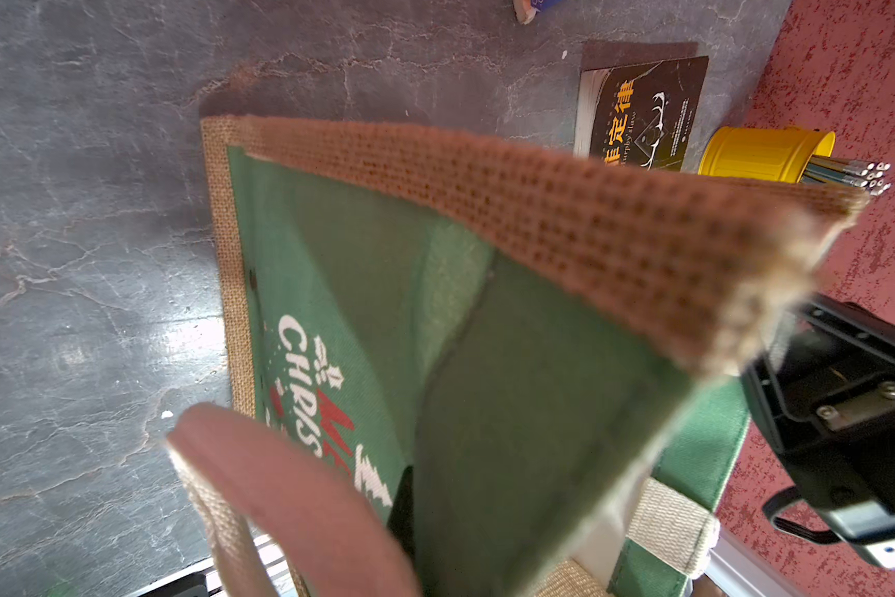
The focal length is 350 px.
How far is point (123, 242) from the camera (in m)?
0.20
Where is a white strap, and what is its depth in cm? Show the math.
Pixel: (673, 526)
Opposite edges: (656, 556), (690, 500)
Size in pixels = √((690 - 656)² + (556 - 500)²) = 66 px
True size ≈ 4.3 cm
Distance = focal length × true size / size in pixels = 350 × 4.3 / 66 = 22.8 cm
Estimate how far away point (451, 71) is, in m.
0.27
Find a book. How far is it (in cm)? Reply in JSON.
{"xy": [639, 102], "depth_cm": 37.5}
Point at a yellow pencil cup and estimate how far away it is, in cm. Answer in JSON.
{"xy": [753, 153], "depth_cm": 47.8}
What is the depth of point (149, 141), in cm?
18.7
